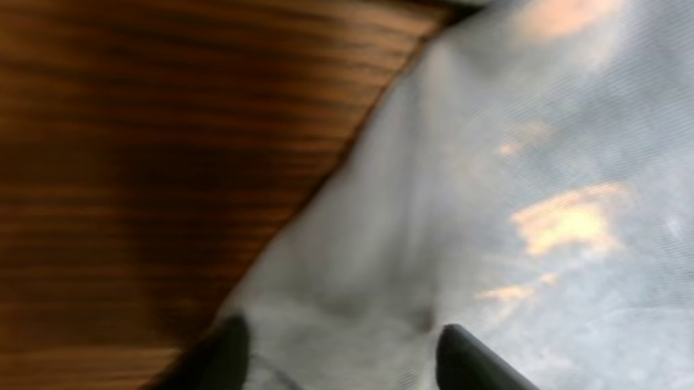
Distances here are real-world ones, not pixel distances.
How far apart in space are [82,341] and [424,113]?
91mm

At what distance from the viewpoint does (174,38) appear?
0.070m

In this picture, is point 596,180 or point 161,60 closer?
point 161,60

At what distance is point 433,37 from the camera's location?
77 mm

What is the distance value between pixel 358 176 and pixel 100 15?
5.5 cm

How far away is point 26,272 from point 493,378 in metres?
0.093

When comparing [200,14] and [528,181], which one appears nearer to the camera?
[200,14]

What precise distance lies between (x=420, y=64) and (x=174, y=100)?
48mm

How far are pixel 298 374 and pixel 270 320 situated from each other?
1.8cm

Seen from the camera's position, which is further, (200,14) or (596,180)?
(596,180)

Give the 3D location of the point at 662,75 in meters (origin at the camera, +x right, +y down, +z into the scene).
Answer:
(0.069, -0.026, 0.086)

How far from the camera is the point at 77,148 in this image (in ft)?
0.244

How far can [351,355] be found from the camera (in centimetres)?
10.0

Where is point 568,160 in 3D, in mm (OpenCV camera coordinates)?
(50, -8, 90)

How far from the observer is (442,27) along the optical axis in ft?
0.253

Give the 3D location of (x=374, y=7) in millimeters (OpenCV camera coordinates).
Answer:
(5, -35, 74)

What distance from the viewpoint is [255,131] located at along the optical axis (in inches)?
3.08

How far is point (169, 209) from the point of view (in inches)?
3.18

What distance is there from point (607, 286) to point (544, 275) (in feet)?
0.069

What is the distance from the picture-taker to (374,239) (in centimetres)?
8.9

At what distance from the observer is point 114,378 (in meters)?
0.093
